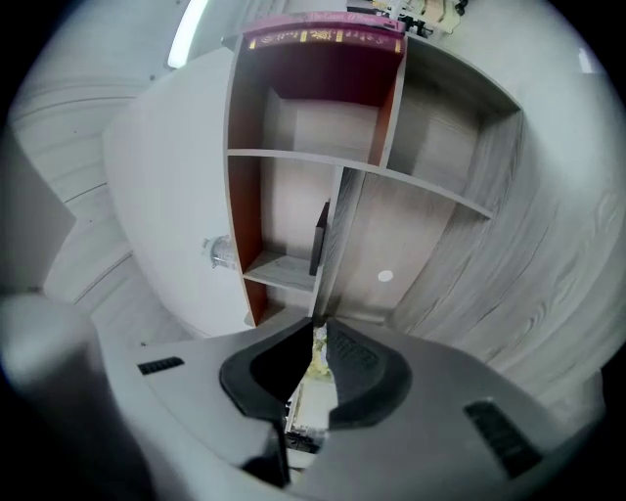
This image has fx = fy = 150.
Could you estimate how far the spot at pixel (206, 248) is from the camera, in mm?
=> 383 mm
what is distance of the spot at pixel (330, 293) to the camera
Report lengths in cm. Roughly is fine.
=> 54 cm
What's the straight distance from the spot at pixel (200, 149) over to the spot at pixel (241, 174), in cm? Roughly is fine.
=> 25 cm
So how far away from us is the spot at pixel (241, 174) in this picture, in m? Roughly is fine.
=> 0.28 m
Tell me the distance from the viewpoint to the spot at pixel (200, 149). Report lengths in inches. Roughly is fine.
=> 13 in
